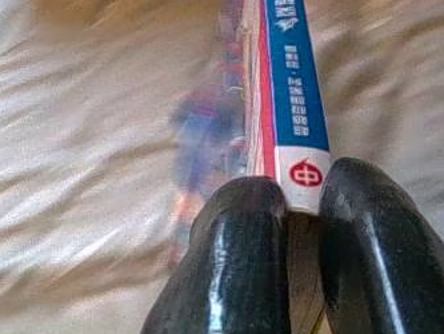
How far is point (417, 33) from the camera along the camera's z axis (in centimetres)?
41.8

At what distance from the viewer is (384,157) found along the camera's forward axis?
0.367 m

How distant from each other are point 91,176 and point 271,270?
425 millimetres

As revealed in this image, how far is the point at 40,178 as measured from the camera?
49.9 centimetres

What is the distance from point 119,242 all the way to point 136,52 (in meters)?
0.226

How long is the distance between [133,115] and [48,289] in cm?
16.9

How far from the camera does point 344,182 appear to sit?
0.081 meters

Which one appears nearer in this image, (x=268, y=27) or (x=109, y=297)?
(x=268, y=27)

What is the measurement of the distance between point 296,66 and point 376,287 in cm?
6.5

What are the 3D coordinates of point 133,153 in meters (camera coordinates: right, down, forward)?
(-0.075, -0.011, 0.469)

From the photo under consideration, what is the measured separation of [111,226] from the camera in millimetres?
425

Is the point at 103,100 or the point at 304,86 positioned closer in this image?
the point at 304,86

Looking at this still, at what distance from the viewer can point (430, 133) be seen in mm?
360

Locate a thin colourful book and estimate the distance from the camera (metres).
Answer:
(276, 46), 0.120 metres

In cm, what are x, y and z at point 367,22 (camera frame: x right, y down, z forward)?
(12.3, -12.4, 44.9)

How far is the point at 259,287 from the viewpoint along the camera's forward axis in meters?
0.061

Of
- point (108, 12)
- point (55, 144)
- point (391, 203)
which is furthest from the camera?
point (108, 12)

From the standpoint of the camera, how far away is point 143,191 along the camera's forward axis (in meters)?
0.434
